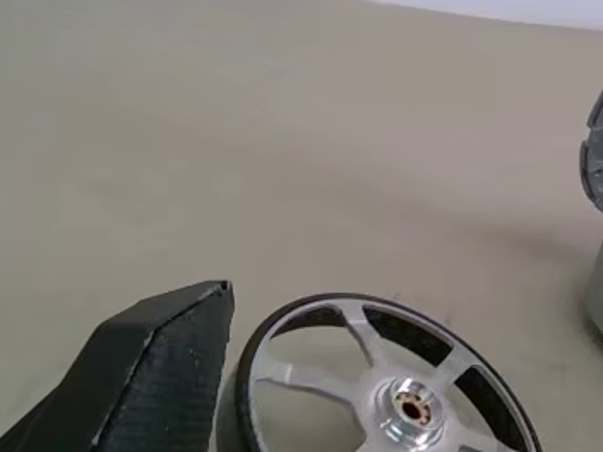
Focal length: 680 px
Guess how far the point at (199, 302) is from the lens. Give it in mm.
About 91 mm from the camera.
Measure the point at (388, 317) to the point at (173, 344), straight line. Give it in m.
Around 0.12 m.
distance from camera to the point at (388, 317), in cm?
Somewhere near 20 cm.
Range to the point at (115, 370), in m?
It's roughly 0.07 m from the lens.
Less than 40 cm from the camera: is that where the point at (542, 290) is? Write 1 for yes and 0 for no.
1
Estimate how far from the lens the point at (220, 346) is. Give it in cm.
It's 10 cm away.
